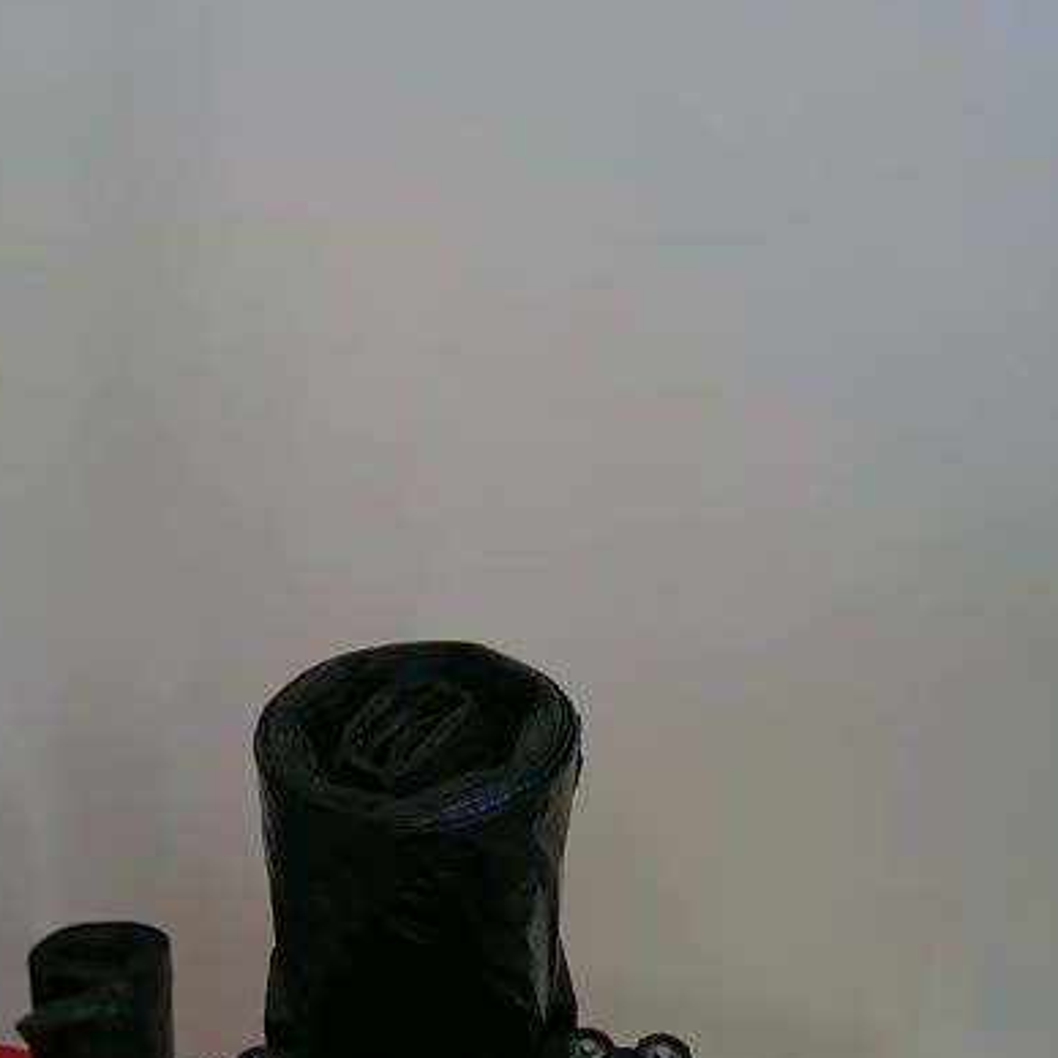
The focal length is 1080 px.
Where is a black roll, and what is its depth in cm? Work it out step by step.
Location: (415, 762)
Edges: (277, 926), (557, 911)
Apparent size = √((557 − 277)² + (926 − 911)²) = 280 px
True size ≈ 3.3 cm
Distance = focal length × true size ÷ apparent size = 1080 × 3.3 ÷ 280 = 12.7 cm
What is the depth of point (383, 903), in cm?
11.6
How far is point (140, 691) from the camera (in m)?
0.504
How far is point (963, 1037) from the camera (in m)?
0.436
